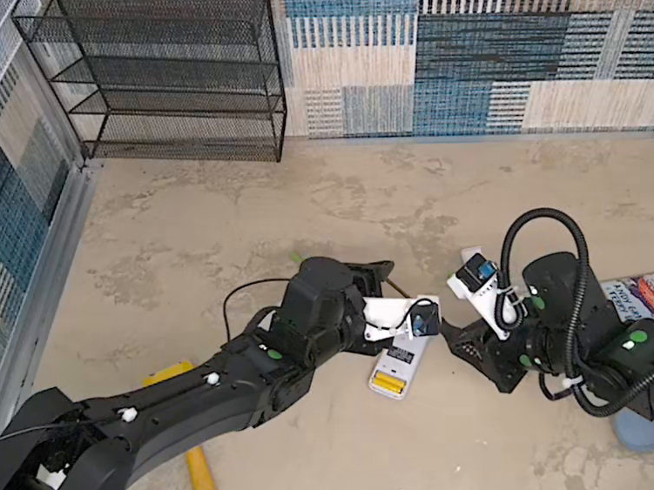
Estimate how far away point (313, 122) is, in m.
1.243
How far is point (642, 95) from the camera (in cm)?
121.6
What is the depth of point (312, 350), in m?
0.673
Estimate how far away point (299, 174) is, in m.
1.191
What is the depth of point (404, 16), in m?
1.082
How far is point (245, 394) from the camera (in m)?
0.592
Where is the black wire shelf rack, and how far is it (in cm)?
(144, 61), 113.0 cm
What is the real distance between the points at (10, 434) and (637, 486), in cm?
73.4
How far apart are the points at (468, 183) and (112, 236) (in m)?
0.620
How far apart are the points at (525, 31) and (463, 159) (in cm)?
25.2
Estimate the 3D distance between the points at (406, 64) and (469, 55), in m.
0.111
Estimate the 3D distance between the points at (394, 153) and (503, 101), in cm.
22.4
